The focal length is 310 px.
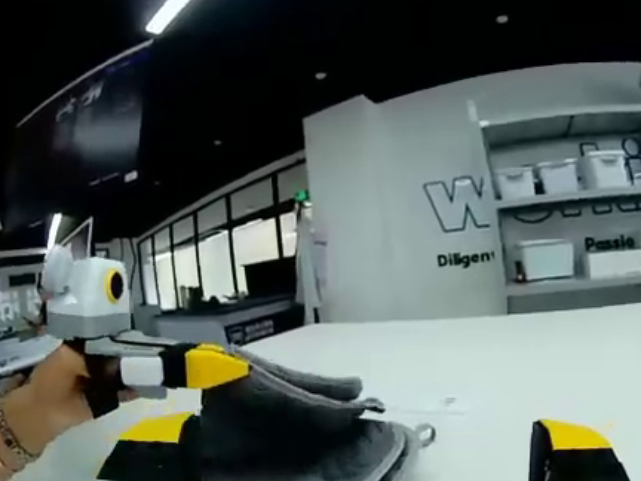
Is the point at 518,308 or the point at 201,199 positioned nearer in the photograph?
the point at 518,308

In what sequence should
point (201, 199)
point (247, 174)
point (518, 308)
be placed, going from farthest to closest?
point (201, 199)
point (247, 174)
point (518, 308)

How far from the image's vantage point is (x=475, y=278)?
2358mm

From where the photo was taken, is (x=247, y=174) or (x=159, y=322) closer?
(x=159, y=322)

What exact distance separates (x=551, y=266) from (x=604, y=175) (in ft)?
2.439

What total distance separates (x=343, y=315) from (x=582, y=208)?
2.342 meters

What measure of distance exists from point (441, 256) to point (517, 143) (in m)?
1.180

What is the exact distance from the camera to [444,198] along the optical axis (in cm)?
254.0

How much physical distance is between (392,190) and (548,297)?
1.636 meters

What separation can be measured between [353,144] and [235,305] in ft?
5.939

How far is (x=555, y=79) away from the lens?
1958 millimetres

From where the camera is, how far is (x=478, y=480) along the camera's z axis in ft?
0.610

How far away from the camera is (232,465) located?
0.214 m

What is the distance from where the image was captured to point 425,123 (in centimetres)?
265.0

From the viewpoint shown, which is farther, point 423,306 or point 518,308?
point 423,306

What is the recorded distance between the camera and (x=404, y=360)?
0.590 metres

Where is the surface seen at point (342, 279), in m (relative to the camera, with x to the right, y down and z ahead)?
(0.201, 0.367, 2.922)

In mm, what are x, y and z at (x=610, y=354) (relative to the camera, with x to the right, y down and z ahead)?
(485, 176, 334)

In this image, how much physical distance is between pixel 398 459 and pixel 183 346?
194 millimetres

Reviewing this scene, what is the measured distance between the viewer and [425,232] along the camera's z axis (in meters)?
2.620

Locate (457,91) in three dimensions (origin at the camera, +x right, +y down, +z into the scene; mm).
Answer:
(1205, -1424, 2484)

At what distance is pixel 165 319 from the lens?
269.7 centimetres

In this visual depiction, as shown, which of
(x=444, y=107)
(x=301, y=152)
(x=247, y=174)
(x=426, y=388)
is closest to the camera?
(x=426, y=388)
